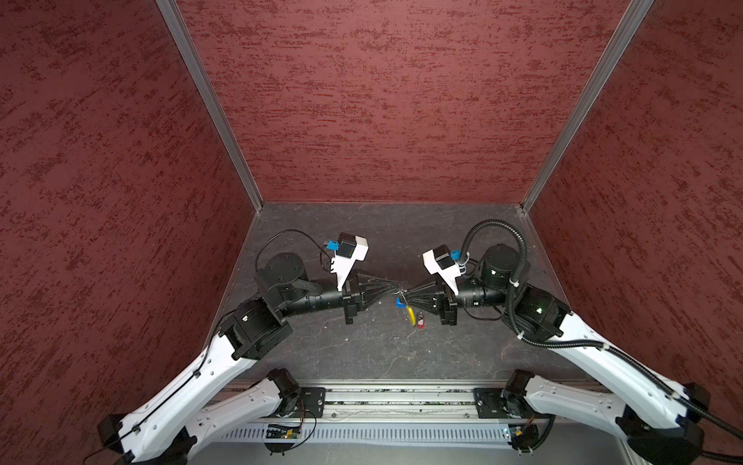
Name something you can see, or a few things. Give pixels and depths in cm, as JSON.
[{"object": "white slotted cable duct", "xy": [311, 434], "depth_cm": 69.8}, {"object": "aluminium mounting rail", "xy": [343, 403], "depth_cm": 76.7}]
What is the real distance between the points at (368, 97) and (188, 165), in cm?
58.1
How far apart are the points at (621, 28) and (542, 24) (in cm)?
21.2
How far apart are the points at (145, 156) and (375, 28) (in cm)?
66.3
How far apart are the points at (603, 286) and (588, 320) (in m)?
0.136
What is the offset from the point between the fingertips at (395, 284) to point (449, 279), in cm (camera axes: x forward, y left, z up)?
-2.3, -9.4, 1.2
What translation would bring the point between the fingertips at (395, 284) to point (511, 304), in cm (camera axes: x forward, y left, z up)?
-3.2, -19.9, -2.9
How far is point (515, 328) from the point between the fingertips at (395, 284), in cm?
21.3
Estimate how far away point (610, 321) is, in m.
0.821
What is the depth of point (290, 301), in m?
0.439
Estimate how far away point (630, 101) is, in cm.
76.4
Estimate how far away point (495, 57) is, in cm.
81.3
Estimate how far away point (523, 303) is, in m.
0.487
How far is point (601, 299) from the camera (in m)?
0.853
